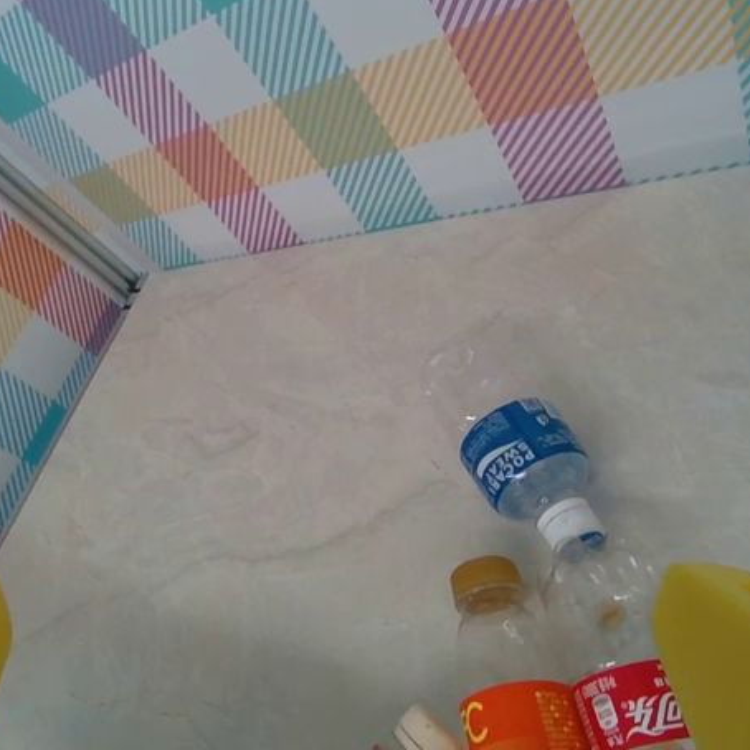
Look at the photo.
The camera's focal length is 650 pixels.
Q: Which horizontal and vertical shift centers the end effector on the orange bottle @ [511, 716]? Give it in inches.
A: 3.5 to the right, then 8.4 down
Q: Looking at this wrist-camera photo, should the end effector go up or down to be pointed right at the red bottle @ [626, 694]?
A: down
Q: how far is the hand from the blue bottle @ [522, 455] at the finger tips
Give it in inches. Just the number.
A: 11.9
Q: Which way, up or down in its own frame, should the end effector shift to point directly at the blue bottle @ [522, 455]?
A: down
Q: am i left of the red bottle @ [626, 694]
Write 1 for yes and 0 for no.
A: 1
